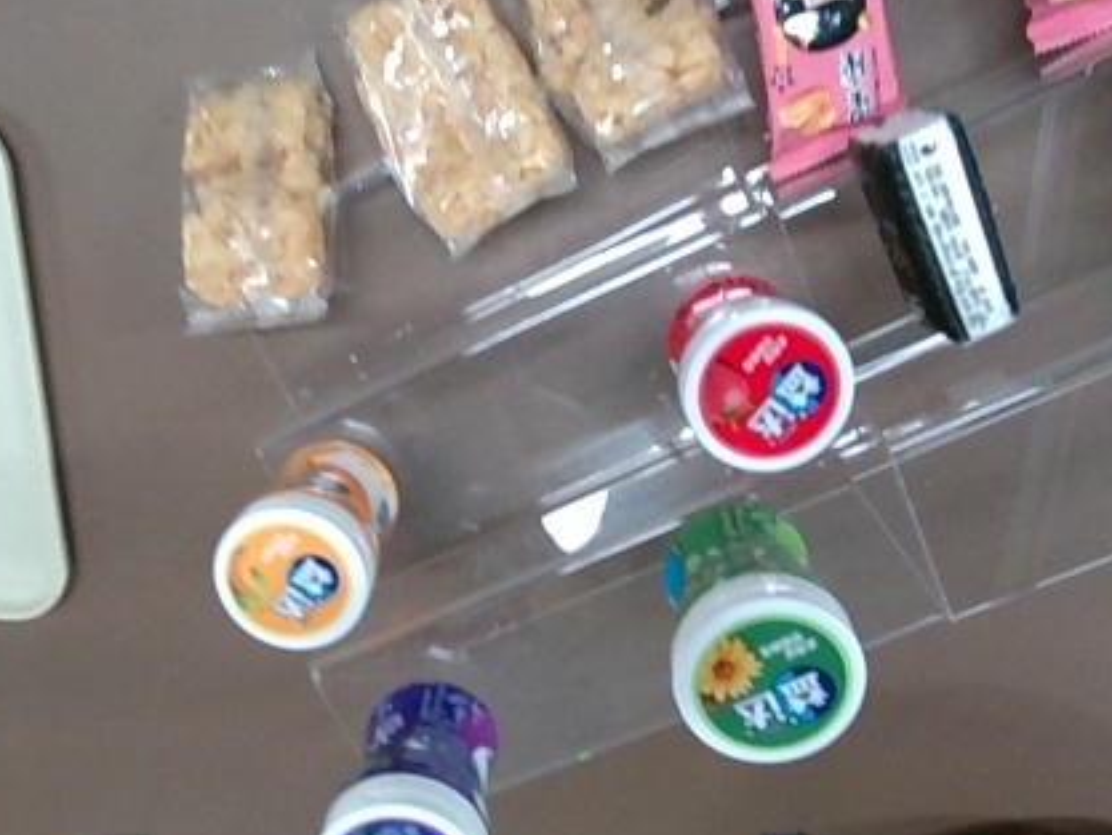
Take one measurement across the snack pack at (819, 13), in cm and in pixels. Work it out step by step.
Physical span ≈ 4.6 cm
Edges: (758, 25), (881, 1)
Span in pixels = √((881 - 758)² + (25 - 1)²) = 125 px
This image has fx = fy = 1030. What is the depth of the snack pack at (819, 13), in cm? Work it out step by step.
Depth = focal length × physical span / span in pixels = 1030 × 4.6 / 125 = 37.9 cm
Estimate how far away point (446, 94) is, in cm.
43.1
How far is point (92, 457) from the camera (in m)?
0.530
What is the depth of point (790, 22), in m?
0.388
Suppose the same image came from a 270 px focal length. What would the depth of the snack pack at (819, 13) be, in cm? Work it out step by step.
Depth = focal length × physical span / span in pixels = 270 × 4.6 / 125 = 9.9 cm
